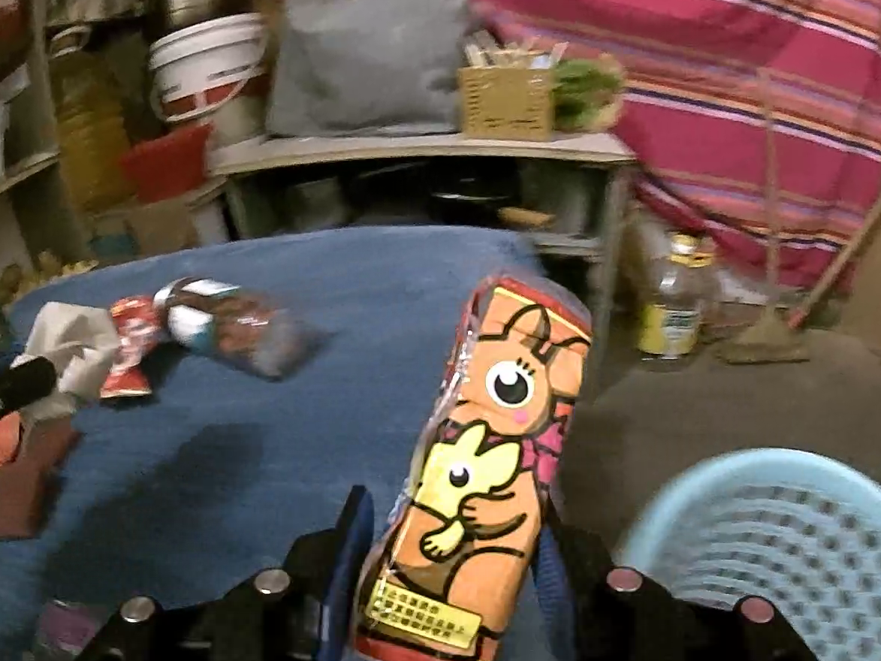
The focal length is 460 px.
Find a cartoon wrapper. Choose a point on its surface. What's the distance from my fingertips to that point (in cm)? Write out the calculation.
Where the fingertips would meet: pixel (449, 500), depth ~ 12.9 cm
Cartoon wrapper: pixel (441, 583), depth ~ 9.1 cm
Ahead = object depth - fingertip depth = 9.1 - 12.9 = -3.8 cm
Right of the fingertips ~ -0.2 cm
Down from the fingertips ~ 0.8 cm
Straight-line distance = sqrt(ahead**2 + right**2 + down**2) = sqrt((-3.8)**2 + (-0.2)**2 + 0.8**2) = 3.9 cm
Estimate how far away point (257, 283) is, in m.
0.427
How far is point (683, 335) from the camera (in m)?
1.006
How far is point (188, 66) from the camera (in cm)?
75.5
